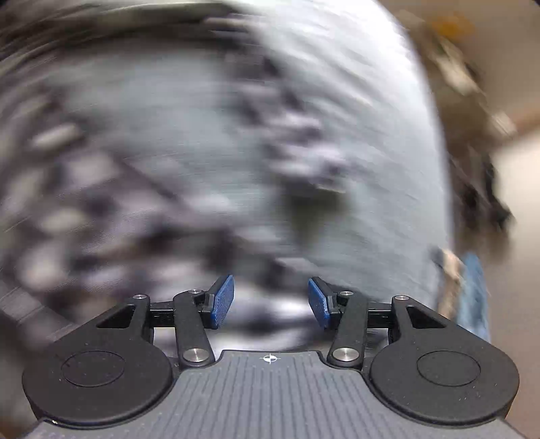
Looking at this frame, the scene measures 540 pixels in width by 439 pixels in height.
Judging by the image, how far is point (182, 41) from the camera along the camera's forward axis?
0.271 meters

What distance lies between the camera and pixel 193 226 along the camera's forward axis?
0.779ft

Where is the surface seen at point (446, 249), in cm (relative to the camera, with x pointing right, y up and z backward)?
(44.8, -4.8, -53.6)

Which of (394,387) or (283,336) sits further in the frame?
(283,336)

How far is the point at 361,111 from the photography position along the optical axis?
45.0cm

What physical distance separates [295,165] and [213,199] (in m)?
0.124

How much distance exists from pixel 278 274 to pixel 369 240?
0.166 meters

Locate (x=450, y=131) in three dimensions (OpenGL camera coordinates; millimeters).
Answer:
(1248, 679, -1340)

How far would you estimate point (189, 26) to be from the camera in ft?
0.919

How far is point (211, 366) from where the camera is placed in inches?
2.35

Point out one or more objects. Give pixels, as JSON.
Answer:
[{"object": "bare beige wall", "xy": [520, 189]}]

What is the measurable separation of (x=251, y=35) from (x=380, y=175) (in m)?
0.335

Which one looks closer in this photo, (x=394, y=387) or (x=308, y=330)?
(x=394, y=387)

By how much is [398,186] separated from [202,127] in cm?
37.5

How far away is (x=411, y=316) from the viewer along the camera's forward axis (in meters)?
0.085

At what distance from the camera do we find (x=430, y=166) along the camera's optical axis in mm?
578

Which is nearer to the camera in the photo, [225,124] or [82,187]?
[82,187]

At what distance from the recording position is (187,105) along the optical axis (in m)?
0.263
